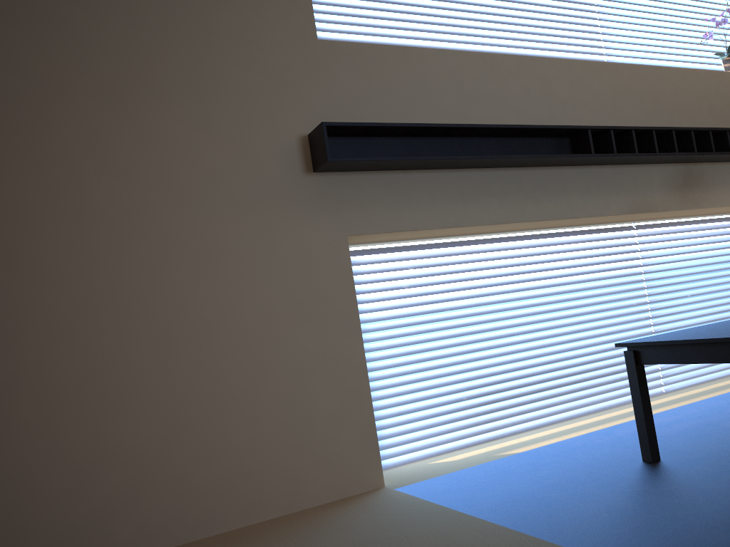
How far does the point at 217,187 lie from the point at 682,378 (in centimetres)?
402

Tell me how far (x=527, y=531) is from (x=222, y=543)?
4.48 ft

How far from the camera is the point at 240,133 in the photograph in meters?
3.33

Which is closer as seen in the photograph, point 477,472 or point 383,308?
point 477,472

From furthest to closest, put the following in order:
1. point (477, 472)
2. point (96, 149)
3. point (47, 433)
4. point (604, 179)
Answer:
point (604, 179) > point (477, 472) > point (96, 149) > point (47, 433)

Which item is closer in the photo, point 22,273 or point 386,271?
point 22,273

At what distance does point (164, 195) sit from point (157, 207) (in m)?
0.07

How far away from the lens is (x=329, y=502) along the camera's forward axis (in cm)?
330

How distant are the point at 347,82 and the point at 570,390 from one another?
2.67 metres

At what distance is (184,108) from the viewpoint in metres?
3.21

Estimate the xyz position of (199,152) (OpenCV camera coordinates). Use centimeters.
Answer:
(-84, -70, 322)

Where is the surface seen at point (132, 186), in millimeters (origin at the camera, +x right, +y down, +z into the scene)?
(-1124, -499, 3051)

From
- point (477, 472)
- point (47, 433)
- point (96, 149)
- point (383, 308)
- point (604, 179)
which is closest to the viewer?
point (47, 433)

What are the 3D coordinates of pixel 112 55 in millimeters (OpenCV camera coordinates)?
(-1233, -1144, 3083)

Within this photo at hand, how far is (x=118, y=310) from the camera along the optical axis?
9.70 ft

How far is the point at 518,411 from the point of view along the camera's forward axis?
14.3 ft

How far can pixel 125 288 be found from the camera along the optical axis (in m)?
2.98

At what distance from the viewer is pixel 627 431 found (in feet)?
12.7

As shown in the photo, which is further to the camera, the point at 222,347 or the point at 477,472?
the point at 477,472

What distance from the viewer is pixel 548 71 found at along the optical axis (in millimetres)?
4375

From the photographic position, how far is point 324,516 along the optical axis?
307 centimetres

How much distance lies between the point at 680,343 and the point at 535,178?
5.45 feet

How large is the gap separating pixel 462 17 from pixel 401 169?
158 centimetres
